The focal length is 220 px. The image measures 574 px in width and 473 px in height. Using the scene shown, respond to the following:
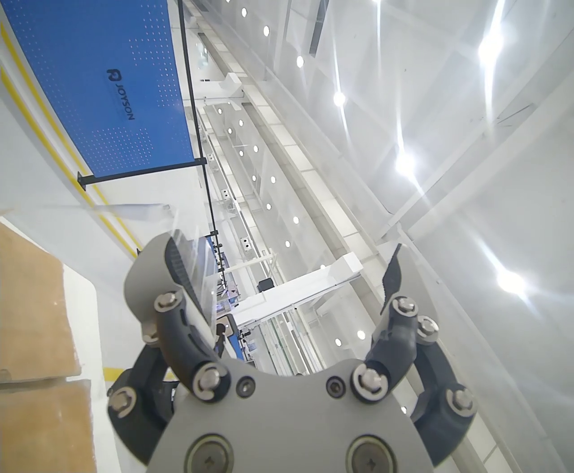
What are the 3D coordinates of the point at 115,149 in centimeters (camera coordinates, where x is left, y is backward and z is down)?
(158.5, -181.9, -77.4)

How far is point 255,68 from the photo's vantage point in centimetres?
1012.7

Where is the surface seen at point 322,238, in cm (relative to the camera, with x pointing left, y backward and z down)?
(-119.2, -875.0, 6.9)

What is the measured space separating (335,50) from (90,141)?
28.341 ft

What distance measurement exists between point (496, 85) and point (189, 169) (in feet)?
20.86

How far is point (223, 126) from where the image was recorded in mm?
11665

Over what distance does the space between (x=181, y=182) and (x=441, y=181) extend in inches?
259.92

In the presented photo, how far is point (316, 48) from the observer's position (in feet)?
25.80

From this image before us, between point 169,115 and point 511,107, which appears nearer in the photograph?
point 169,115

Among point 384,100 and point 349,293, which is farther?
point 349,293

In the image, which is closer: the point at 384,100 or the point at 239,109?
the point at 384,100

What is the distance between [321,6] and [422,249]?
29.691 ft

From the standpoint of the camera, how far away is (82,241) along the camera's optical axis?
1724 millimetres

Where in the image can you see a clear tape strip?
(133, 211)

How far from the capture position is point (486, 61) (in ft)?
13.59

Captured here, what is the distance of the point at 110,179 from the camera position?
6.482ft

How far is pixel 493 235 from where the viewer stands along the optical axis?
5083 mm

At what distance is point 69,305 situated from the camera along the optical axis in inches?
17.10
